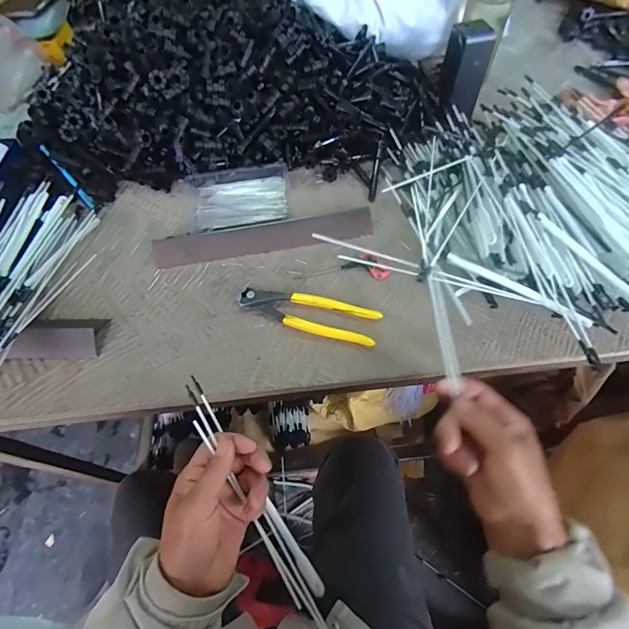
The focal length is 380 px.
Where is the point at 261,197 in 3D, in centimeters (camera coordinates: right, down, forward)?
(-7.6, -16.6, 54.1)

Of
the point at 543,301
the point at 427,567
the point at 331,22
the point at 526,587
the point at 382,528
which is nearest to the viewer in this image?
the point at 526,587

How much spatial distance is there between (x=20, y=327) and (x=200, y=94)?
407 mm

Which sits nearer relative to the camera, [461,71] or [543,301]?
[543,301]

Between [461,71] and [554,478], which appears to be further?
[554,478]

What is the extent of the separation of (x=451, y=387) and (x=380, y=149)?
383mm

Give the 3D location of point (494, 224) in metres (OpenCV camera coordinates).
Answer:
(0.197, -0.099, 0.416)

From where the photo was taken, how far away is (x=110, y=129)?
0.56 metres

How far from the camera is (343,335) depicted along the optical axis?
1.386 ft

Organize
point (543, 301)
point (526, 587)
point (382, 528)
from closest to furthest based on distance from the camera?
1. point (526, 587)
2. point (543, 301)
3. point (382, 528)

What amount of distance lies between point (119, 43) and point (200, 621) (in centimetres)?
72.7

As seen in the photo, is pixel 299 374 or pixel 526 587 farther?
pixel 299 374

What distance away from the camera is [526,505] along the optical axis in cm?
28.2

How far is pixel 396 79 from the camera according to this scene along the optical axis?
678mm

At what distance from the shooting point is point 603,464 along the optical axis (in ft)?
1.98

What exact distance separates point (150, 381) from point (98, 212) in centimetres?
28.4

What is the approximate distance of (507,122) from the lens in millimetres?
486

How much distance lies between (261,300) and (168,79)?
39.0cm

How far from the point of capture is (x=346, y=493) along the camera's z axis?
561 millimetres

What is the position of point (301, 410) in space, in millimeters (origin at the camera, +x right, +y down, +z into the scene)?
(-36, 257, 1015)

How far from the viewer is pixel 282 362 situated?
0.41 m

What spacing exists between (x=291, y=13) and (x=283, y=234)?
0.38m

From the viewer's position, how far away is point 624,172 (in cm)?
42.3
